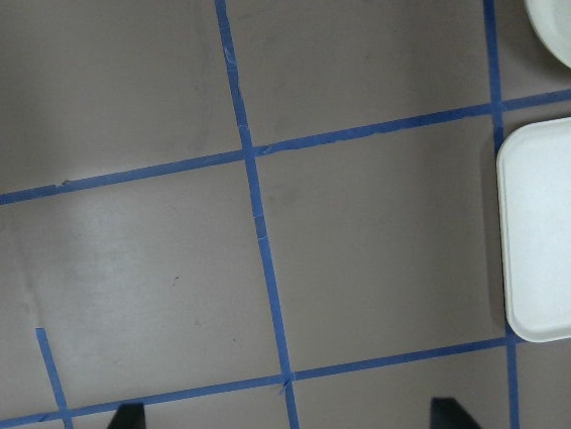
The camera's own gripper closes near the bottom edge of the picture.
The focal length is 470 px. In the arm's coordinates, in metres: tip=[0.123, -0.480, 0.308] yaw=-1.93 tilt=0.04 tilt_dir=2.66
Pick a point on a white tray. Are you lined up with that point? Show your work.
White tray: at (534, 161)
Where the gripper would land: (264, 251)
Gap right in the image ≈ 0.260 m
Gap up in the image ≈ 0.083 m
Image right, in the arm's axes = (cos(yaw), sin(yaw)) = (cos(-1.93), sin(-1.93)) = (-0.352, -0.936)
Image up, in the arm's axes = (-sin(yaw), cos(yaw)) = (0.936, -0.352)
Move = gap right × image right + gap up × image up = 0.260 × (-0.352, -0.936) + 0.083 × (0.936, -0.352) = (-0.014, -0.273) m
Goal = tip + move = (0.123, -0.480) + (-0.014, -0.273) = (0.109, -0.753) m
Length of the move = √((-0.014)² + (-0.273)²) = 0.273 m
Lined up (within 0.02 m)? 0.273 ≥ 0.02, so no
